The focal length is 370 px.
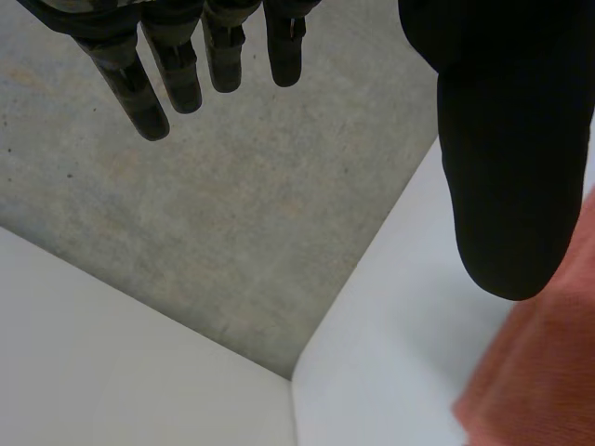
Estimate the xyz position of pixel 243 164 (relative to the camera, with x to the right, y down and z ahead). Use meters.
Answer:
(-0.089, -0.098, 0.587)

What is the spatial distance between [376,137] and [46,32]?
52.4 cm

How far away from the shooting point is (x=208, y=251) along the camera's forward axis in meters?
0.60

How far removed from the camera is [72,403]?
13.97 inches

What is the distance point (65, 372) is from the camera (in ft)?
1.25

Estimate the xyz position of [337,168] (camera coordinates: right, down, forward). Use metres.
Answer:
(0.065, -0.094, 0.600)

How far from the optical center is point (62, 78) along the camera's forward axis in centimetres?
54.6

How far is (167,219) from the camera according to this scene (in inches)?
23.20

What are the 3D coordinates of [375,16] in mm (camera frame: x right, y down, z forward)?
(121, -332, 572)

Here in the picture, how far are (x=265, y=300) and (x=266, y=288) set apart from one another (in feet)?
0.07

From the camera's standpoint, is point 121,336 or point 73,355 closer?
point 73,355

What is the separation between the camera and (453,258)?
400mm

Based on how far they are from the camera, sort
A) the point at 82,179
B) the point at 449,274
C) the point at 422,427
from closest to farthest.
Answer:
1. the point at 422,427
2. the point at 449,274
3. the point at 82,179

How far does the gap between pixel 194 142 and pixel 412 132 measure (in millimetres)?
354

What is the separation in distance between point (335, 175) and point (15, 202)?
0.51 m

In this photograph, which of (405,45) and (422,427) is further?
(405,45)

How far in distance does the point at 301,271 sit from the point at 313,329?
105 millimetres

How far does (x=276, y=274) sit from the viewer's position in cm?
61.7

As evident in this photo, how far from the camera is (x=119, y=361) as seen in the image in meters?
0.44

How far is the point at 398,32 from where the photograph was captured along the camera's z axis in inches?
22.76

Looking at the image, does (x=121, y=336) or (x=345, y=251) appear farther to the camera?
(x=345, y=251)

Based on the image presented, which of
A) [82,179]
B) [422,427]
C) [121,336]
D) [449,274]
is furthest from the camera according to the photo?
[82,179]

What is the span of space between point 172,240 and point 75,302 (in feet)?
0.53
